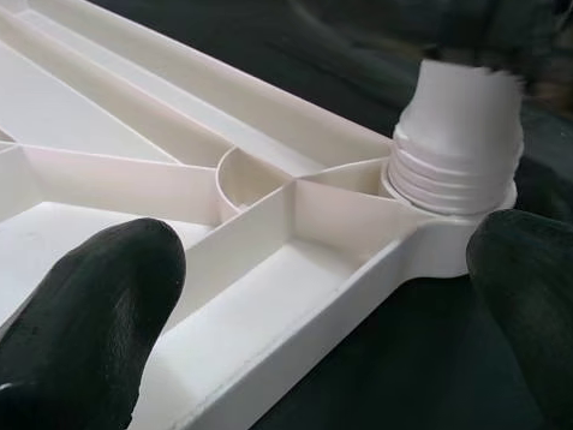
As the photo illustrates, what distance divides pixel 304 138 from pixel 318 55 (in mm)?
114

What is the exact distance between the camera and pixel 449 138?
0.158 metres

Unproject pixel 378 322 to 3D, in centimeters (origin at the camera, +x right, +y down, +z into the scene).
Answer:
(3.4, 4.0, 17.9)

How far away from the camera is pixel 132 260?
0.262ft

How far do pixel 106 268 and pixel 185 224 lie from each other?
13.2 cm

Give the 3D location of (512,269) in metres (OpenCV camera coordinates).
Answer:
(0.039, 0.009, 0.084)

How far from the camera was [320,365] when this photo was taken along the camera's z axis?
6.50 inches

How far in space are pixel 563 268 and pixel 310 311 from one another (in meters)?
0.078

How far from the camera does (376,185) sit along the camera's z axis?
7.49 inches

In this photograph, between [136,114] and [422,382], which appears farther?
[136,114]

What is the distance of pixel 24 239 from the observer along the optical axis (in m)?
0.203

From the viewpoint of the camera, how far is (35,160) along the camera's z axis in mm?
202

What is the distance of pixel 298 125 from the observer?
24.0 cm

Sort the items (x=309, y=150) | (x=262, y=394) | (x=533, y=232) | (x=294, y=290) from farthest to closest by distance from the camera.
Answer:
(x=309, y=150) > (x=294, y=290) > (x=262, y=394) > (x=533, y=232)

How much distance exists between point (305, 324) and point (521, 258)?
6.8 cm

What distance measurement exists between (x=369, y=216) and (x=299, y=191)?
0.093ft

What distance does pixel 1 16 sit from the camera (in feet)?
1.104

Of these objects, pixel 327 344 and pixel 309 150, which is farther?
pixel 309 150

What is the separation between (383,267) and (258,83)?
0.134 m

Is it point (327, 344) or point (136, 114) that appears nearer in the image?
point (327, 344)

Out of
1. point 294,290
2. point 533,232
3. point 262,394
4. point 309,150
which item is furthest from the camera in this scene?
point 309,150

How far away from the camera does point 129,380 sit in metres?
0.075

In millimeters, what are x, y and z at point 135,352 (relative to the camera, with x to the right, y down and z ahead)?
(-24, 22, 78)
